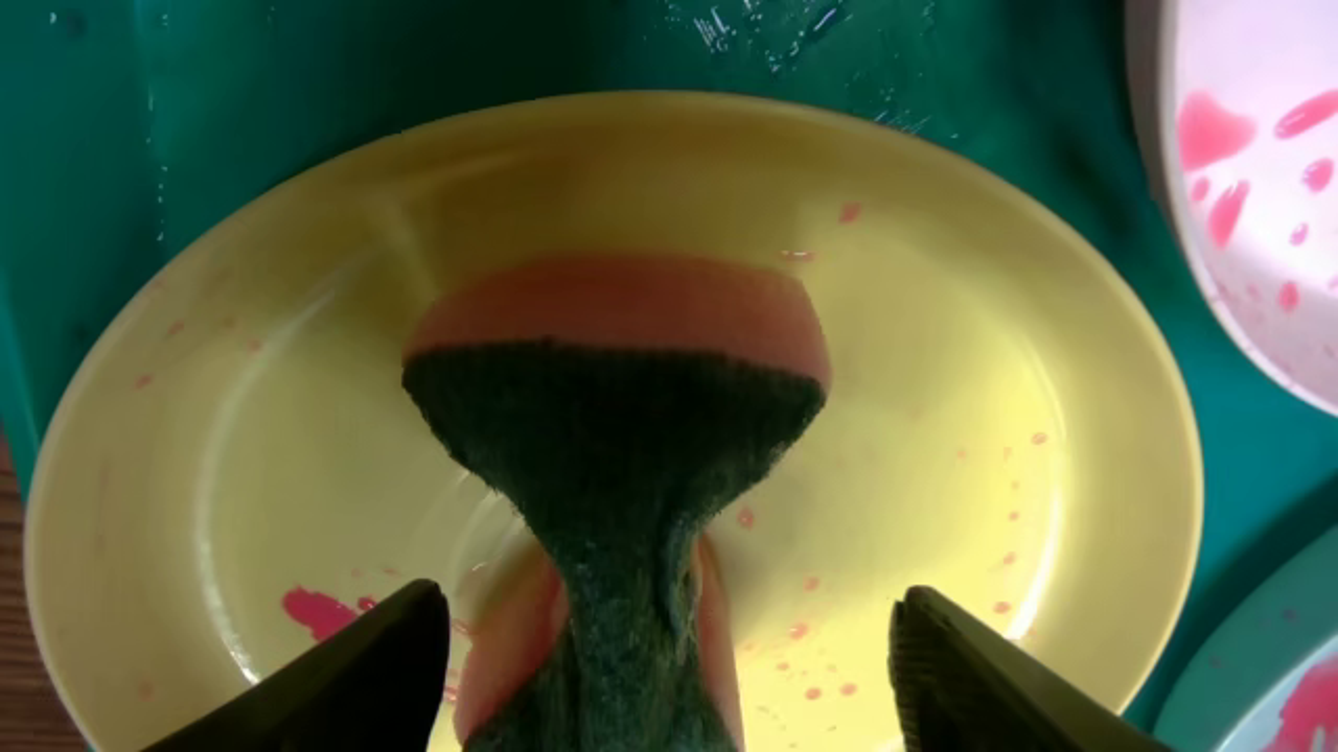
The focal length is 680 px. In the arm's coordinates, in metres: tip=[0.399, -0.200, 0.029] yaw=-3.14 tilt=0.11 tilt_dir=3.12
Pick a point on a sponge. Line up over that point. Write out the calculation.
Sponge: pixel (619, 374)
Going straight down, the gripper lands at: (664, 618)
Error right in the picture ≈ -0.005 m
Error up in the picture ≈ 0.039 m
Picture right, in the arm's axes = (cos(yaw), sin(yaw)) = (cos(-3.14), sin(-3.14)) = (-1.000, -0.002)
Picture up, in the arm's axes = (-sin(yaw), cos(yaw)) = (0.002, -1.000)
Move = error right × picture right + error up × picture up = -0.005 × (-1.000, -0.002) + 0.039 × (0.002, -1.000) = (0.005, -0.039) m
New position = tip + move = (0.399, -0.200) + (0.005, -0.039) = (0.404, -0.239) m
Length of the move = √(0.005² + (-0.039)²) = 0.039 m
Already lined up (within 0.02 m)? 0.039 ≥ 0.02, so no
